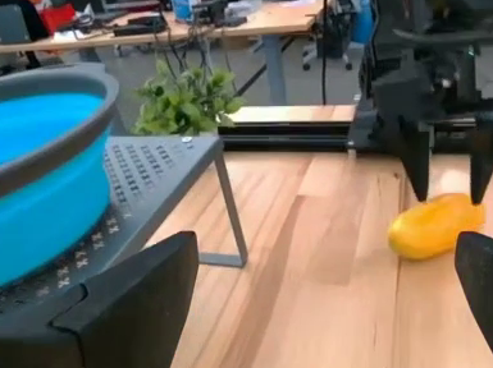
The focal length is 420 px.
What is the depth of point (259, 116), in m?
0.779
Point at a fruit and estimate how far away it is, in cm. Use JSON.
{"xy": [433, 225], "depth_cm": 40.7}
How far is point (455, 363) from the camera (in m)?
0.323
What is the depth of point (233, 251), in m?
0.469
